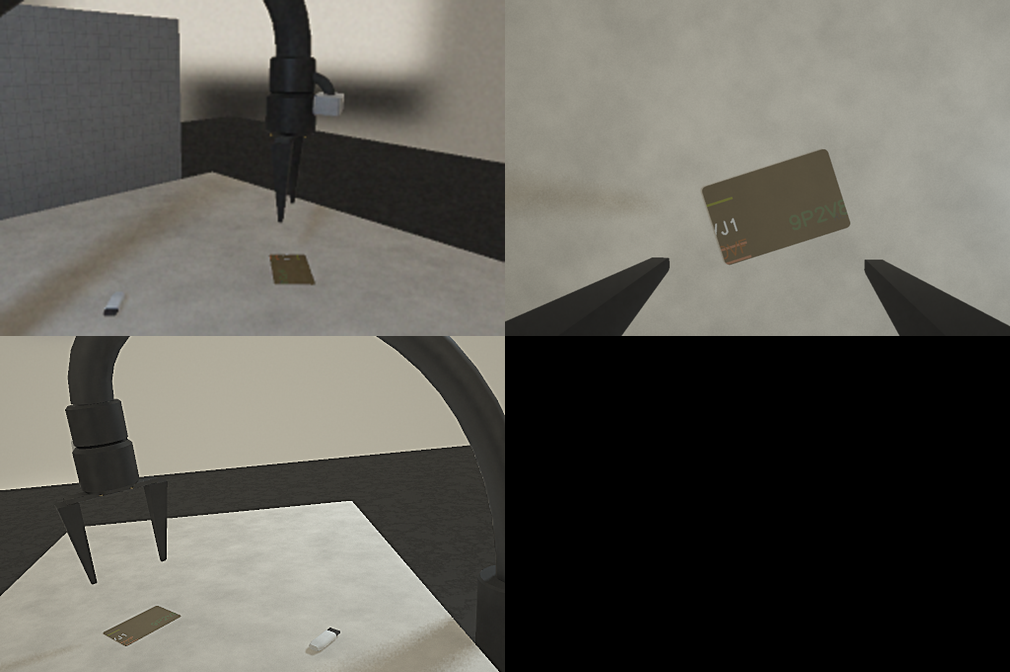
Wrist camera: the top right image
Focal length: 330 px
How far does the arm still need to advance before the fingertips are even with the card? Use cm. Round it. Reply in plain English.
8 centimeters in the pointing direction.

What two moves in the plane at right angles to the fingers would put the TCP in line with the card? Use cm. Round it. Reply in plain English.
0 centimeters right and 1 centimeter up, roughly.

